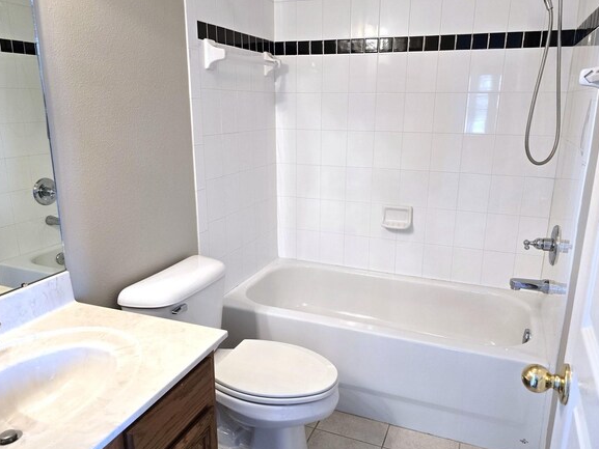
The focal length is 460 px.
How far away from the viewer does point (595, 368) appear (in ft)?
2.13

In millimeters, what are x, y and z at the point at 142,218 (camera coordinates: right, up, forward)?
(-587, 24, 1745)

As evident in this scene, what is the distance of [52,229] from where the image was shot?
1.39 meters

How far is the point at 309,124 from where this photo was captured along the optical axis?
2.70 metres

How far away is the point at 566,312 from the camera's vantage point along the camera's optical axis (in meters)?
1.41

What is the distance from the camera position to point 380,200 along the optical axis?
2.67m

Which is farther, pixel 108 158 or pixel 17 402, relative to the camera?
pixel 108 158

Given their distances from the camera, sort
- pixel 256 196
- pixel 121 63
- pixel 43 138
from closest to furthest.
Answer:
1. pixel 43 138
2. pixel 121 63
3. pixel 256 196

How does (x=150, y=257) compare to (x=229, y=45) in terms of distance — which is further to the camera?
(x=229, y=45)

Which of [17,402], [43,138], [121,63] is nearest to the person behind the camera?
[17,402]

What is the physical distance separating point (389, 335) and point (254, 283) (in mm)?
869

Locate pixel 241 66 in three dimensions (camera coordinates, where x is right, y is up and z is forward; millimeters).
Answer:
(-288, 784, 2302)

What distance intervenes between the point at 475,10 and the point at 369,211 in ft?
3.82

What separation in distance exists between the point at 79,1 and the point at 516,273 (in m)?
2.31

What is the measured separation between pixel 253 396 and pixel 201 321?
1.21 feet

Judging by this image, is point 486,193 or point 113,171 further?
point 486,193

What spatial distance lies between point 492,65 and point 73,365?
220 centimetres

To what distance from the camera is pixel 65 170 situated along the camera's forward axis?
1405 mm

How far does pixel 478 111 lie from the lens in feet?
7.72

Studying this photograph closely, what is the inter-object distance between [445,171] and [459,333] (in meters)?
0.89

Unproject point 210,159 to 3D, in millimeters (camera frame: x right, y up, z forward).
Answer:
(-409, 300, 2131)

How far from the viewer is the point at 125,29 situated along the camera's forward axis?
1.57m

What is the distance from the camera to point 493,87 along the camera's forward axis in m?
2.30
